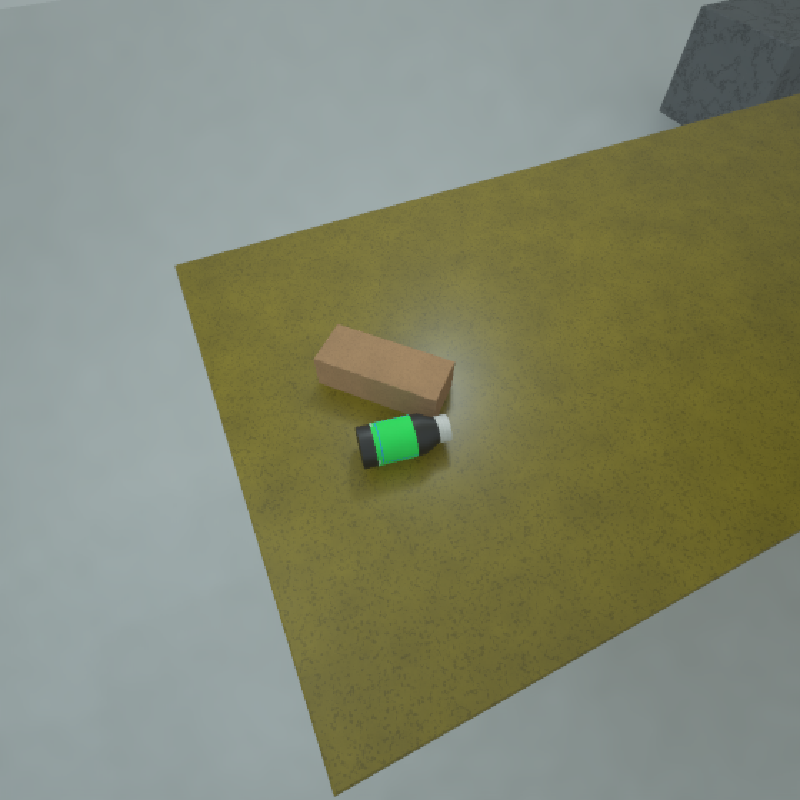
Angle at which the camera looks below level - 55 deg
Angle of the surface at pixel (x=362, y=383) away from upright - 1 deg
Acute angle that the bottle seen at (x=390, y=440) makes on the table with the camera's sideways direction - 15 deg
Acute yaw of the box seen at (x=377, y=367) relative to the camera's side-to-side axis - 23 deg
